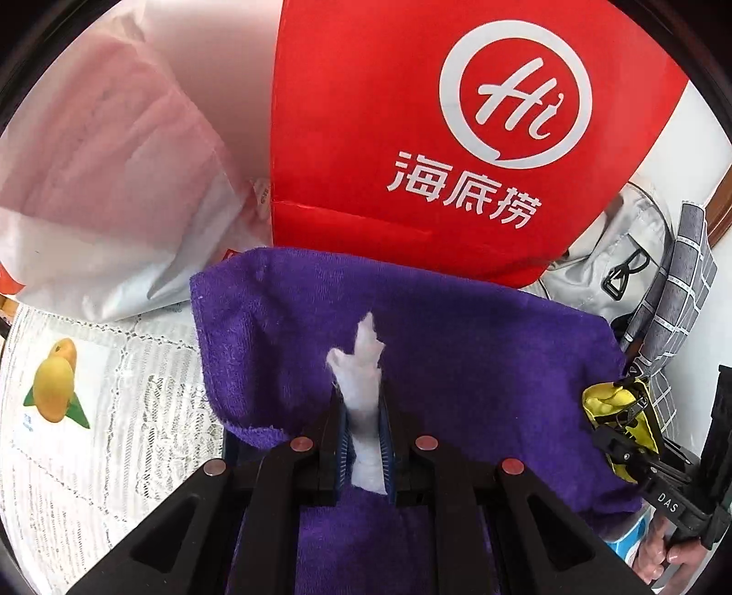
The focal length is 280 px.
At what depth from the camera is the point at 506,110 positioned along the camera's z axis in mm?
93

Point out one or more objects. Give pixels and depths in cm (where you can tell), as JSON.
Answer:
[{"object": "crumpled white tissue", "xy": [362, 380], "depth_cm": 11.2}, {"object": "pouch", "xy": [618, 408]}, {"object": "white plastic bag", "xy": [105, 183]}, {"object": "red paper bag", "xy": [435, 137], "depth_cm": 11.3}, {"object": "folded purple towel", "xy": [481, 366], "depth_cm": 18.8}, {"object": "fruit-print tablecloth", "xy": [92, 412]}]

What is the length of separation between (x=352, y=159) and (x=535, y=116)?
3.90 inches

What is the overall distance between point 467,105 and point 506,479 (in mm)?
144

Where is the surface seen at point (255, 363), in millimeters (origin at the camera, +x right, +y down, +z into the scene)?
(-51, 22, 127)

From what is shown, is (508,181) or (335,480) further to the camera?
(508,181)

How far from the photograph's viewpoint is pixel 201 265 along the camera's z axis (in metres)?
0.147

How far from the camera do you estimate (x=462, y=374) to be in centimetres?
18.2

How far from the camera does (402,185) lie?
5.56 inches

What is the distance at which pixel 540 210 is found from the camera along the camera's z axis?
0.144 m

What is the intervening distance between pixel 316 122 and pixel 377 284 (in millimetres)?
98

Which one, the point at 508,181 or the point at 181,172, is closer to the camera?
the point at 181,172

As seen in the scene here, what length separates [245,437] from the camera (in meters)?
0.104

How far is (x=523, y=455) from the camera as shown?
161mm

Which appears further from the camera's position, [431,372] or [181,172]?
[431,372]

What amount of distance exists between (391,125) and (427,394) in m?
0.154

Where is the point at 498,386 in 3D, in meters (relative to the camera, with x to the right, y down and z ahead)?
(0.100, 0.050, 0.183)

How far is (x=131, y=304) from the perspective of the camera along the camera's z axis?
0.124m
